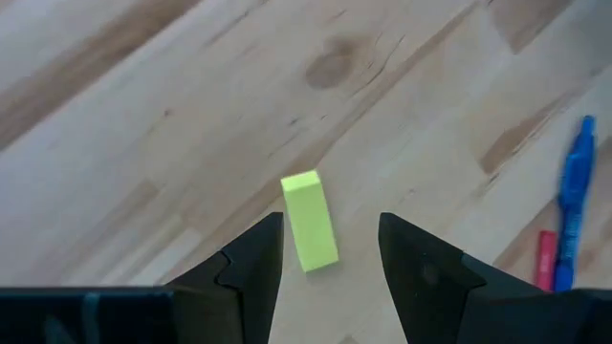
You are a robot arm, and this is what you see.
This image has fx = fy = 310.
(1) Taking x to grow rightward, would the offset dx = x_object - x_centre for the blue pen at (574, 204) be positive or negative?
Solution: Positive.
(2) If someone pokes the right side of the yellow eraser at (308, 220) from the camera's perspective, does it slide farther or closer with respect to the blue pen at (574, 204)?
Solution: Farther.
